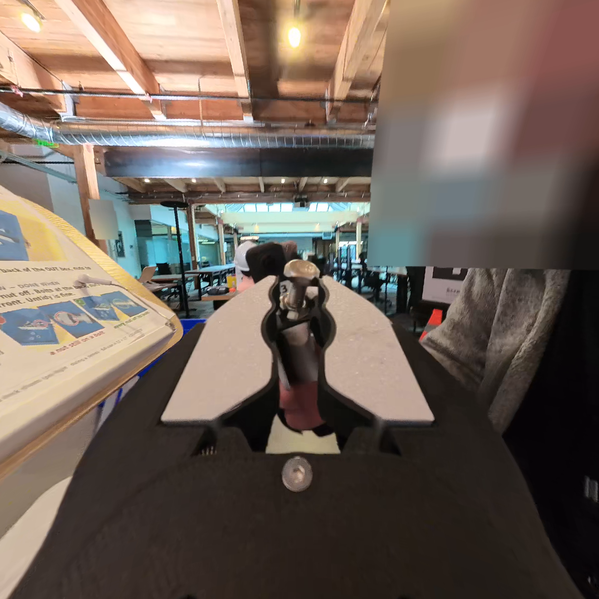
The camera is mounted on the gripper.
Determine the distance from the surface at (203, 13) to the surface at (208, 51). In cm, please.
It's about 45.5 cm.
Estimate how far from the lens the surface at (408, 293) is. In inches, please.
Somewhere near 164.0 in.
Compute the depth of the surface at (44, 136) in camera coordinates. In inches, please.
That's 127.8 in.
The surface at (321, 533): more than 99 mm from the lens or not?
no
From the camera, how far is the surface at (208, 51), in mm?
2917 mm from the camera.
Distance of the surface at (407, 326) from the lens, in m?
It's about 3.547 m away.
